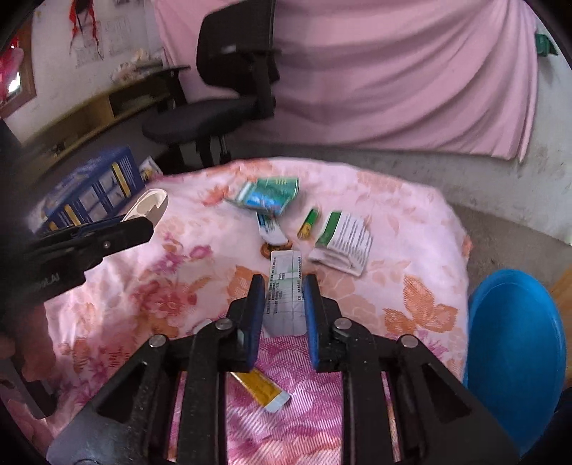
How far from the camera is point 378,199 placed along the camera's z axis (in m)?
0.238

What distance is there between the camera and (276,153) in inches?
46.35

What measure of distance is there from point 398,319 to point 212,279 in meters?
0.142

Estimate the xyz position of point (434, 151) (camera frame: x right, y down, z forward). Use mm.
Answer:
(731, -363, 822)

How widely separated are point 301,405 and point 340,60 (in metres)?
1.006

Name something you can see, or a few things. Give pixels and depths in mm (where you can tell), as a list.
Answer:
- blue bin [515,339]
- yellow sachet [260,390]: 99 mm
- white printed paper strip [286,286]: 126 mm

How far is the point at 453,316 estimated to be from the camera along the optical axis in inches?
4.76

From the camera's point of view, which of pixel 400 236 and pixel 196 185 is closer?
pixel 400 236

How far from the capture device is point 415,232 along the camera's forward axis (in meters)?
0.193

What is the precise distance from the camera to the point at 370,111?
2.595 ft

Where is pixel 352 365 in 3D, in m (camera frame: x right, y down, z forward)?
(0.022, 0.043, 0.056)

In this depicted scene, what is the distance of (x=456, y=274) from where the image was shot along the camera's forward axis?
0.150 metres

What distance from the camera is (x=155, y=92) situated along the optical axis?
2.584 ft

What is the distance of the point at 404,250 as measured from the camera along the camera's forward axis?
0.178 meters

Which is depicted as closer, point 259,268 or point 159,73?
point 259,268

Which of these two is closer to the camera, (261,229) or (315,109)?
(261,229)

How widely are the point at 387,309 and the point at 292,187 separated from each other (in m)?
0.167

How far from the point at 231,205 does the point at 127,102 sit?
95.4cm
